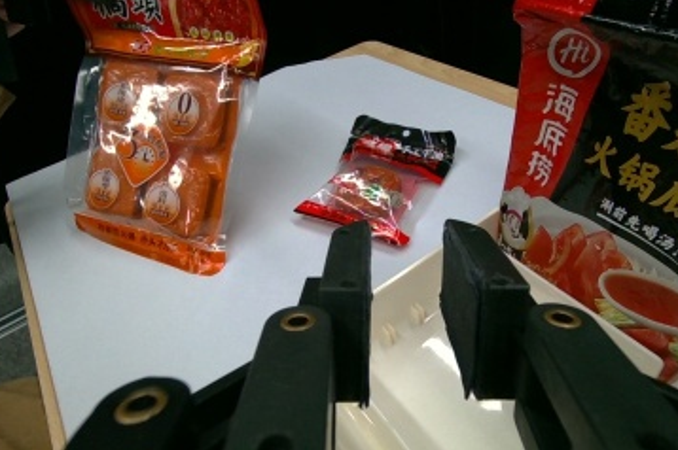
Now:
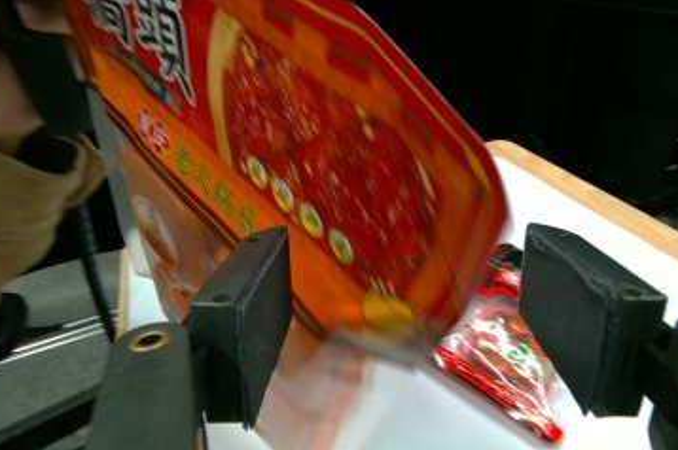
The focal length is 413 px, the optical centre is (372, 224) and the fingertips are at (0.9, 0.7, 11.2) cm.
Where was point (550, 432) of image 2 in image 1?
[398, 238]
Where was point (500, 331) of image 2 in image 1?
[357, 179]
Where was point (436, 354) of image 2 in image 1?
[307, 208]
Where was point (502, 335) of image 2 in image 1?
[359, 181]
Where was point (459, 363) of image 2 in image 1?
[326, 210]
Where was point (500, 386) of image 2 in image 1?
[359, 218]
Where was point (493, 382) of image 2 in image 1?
[353, 216]
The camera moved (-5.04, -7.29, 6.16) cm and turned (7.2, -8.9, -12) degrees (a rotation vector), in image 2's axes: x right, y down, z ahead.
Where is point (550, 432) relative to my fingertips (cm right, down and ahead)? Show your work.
Same point in image 1: (398, 238)
Lens distortion: small
With the camera's turn undone = (398, 238) rotated by (-7.2, 8.9, 12) degrees = (455, 303)
Parallax in y = 303 - 432 = -129 px
Pixels from centre = 303 - 224 = 79 px
Depth = (focal length · move down - pixels from centre · move ahead) / parallax = (413 · (-7.29) - 79 · 6.16) / (-129) = (-3010.77 - 486.64) / (-129) = -3497.41 / (-129) = 27.1 cm
Right of the camera ≈ 11.8 cm
Down from the camera ≈ 13.8 cm
From the fingertips = (right, down, depth) - fingertips = (11.8, 13.8, 27.1) - (0.9, 0.7, 11.2) = (10.9, 13.1, 15.9) cm
Between the fingers? no
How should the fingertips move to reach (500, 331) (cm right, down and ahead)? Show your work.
Same point in image 1: (357, 179)
Lens distortion: small
With the camera's turn undone = (357, 179) rotated by (-7.2, 8.9, 12) degrees = (425, 235)
Parallax in y = 235 - 331 = -96 px
Pixels from centre = 235 - 224 = 11 px
Depth = (focal length · move down - pixels from centre · move ahead) / parallax = (413 · (-7.29) - 11 · 6.16) / (-96) = (-3010.77 - 67.76) / (-96) = -3078.53 / (-96) = 32.1 cm
Right of the camera ≈ 10.1 cm
Down from the camera ≈ 8.4 cm
From the fingertips = (right, down, depth) - fingertips = (10.1, 8.4, 32.1) - (0.9, 0.7, 11.2) = (9.2, 7.7, 20.9) cm
Between the fingers? no
